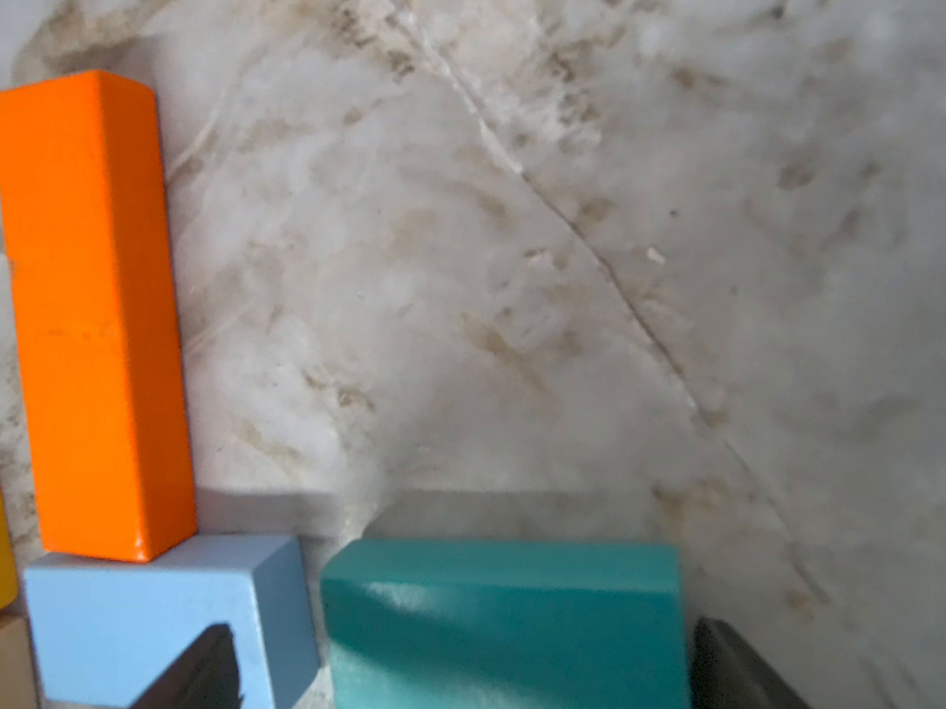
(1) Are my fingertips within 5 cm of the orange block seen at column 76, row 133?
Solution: no
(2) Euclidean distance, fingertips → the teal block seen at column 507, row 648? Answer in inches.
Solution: ~0.3 in
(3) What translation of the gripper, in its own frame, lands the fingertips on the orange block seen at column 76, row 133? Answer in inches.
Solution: left 2.9 in; up 2.7 in; forward 1.9 in
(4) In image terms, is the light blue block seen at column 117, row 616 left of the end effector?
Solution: yes
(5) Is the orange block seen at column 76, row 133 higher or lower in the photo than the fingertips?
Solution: higher
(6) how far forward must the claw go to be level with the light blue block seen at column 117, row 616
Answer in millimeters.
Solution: ~17 mm
